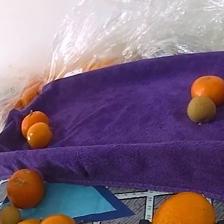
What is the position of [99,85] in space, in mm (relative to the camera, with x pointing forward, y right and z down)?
(383, -22, -43)

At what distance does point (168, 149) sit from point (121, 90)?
0.717 ft

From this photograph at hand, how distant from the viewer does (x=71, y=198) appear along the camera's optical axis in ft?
0.65

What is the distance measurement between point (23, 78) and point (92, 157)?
0.41 m

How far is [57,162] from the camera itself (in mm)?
206

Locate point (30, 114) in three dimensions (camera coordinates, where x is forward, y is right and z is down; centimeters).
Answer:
(31.9, -11.6, -0.2)

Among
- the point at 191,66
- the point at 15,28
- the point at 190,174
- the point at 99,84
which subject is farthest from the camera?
the point at 15,28

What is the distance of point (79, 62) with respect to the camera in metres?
0.46

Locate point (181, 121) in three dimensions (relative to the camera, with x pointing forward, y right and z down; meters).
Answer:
(0.224, 0.069, 0.009)

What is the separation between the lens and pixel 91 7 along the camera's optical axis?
41.6 centimetres

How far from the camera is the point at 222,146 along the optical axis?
5.19 inches

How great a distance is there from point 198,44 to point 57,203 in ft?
0.99

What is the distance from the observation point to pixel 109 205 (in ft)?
0.57

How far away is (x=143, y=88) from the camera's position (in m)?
0.34

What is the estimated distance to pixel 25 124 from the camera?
31.1 centimetres

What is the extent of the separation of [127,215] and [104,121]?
14.6cm

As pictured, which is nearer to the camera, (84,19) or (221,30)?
(221,30)

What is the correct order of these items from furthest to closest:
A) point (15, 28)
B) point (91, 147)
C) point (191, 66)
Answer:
1. point (15, 28)
2. point (191, 66)
3. point (91, 147)

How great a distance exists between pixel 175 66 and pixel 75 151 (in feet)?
0.66

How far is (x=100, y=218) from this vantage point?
0.547ft

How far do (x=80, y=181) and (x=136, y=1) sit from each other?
1.182 feet

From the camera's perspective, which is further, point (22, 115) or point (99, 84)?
point (99, 84)

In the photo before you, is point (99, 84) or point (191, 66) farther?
point (99, 84)
